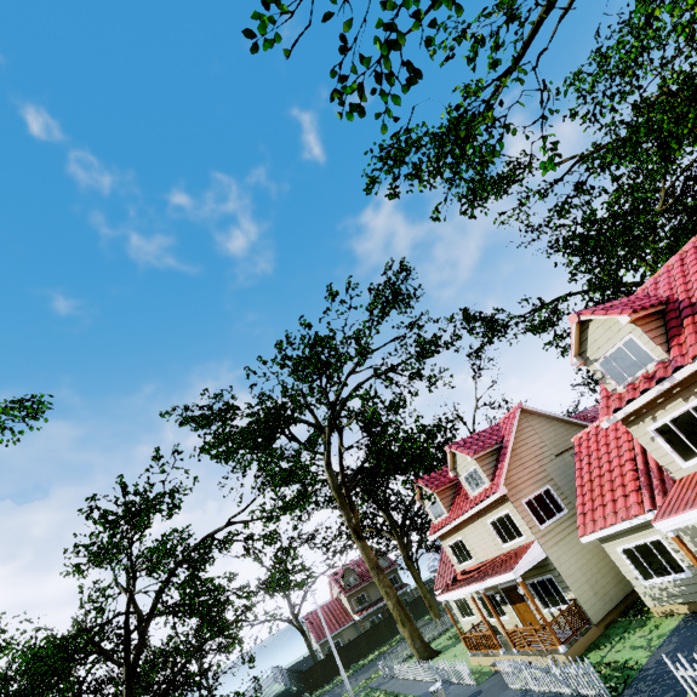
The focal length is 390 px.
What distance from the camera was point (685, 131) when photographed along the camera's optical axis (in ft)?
57.0

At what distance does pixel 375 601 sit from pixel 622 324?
50991 millimetres

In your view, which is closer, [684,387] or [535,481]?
[684,387]

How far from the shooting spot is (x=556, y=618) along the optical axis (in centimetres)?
1473

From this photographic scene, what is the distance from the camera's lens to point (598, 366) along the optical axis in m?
12.5

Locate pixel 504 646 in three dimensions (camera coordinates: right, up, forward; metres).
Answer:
(7.67, -14.62, 18.11)

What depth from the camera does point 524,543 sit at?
1715cm

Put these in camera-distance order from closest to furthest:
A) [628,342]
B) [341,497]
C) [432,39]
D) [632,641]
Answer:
[432,39] → [628,342] → [632,641] → [341,497]

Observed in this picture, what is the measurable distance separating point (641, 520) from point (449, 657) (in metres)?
17.5

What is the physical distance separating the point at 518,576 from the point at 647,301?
11.6 metres

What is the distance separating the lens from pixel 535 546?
16.3m

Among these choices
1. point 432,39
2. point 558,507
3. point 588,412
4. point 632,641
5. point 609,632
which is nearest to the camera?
point 432,39

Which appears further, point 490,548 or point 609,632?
point 490,548

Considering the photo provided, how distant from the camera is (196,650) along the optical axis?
1540 centimetres

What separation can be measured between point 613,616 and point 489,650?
253 inches

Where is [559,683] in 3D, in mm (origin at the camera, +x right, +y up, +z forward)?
(7126, -11304, 12380)

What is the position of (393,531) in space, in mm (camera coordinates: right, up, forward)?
(4547, -18372, 37815)

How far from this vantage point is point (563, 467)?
1917 cm

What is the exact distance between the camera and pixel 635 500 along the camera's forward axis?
13.0 m

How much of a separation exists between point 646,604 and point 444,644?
18.3 m

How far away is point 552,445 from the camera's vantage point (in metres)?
19.9

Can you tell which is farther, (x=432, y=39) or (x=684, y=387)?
(x=684, y=387)

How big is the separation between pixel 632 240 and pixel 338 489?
1096 inches
